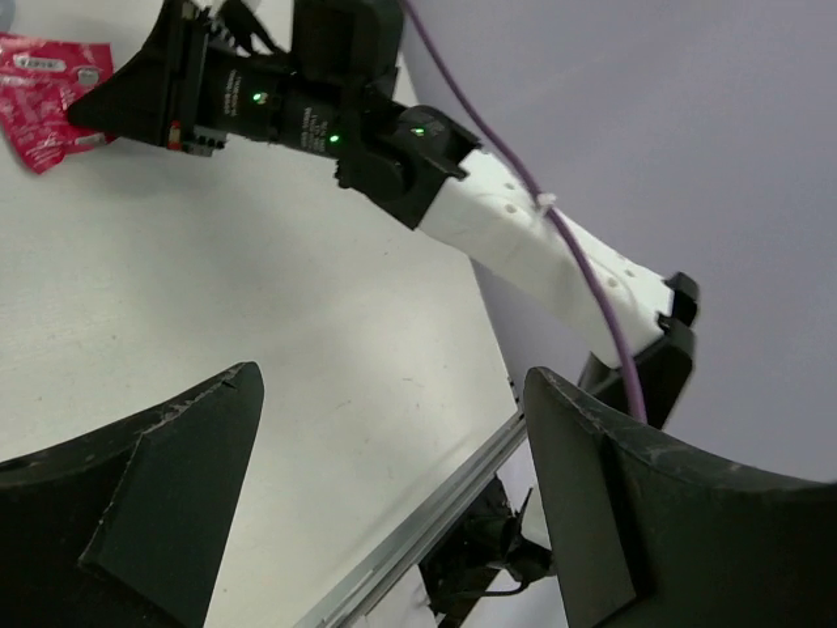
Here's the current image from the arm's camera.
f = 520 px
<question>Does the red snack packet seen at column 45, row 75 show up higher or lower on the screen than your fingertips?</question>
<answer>Higher</answer>
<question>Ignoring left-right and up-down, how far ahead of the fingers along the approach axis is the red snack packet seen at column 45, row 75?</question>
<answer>30.0 cm</answer>
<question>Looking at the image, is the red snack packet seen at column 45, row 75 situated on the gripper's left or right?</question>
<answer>Left</answer>
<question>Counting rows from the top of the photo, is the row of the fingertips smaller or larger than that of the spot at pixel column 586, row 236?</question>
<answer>Larger</answer>
